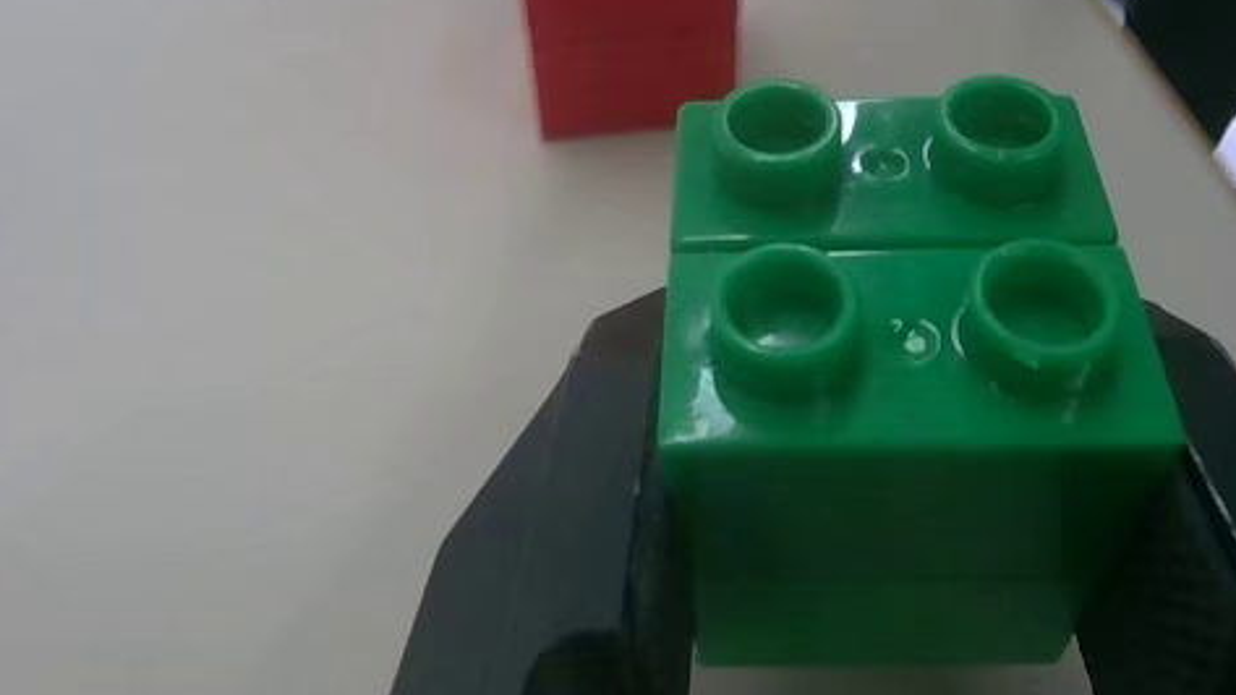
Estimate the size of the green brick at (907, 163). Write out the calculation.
Actual span ≈ 3.4 cm
Opposite edges: (679, 168), (1094, 159)
Span in pixels = √((1094 - 679)² + (168 - 159)²) = 415 px
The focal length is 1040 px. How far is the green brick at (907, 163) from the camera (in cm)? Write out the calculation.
Distance from the camera = focal length × actual span / span in pixels = 1040 × 3.4 / 415 = 8.5 cm
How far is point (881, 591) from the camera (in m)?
0.078
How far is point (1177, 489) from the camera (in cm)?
6.6
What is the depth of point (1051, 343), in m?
0.071
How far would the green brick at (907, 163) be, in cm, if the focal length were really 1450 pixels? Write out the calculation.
Distance from the camera = focal length × actual span / span in pixels = 1450 × 3.4 / 415 = 11.9 cm
